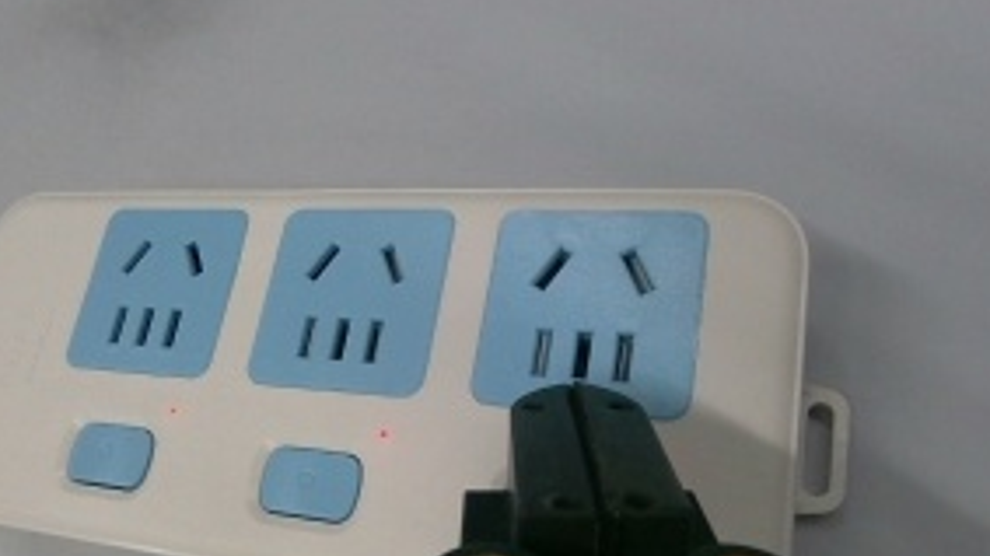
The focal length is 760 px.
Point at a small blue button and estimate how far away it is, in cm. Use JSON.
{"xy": [309, 477], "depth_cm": 12.4}
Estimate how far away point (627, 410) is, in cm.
10.7
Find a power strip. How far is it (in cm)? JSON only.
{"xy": [243, 358], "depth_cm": 13.5}
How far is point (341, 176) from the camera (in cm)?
17.7
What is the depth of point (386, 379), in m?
0.12
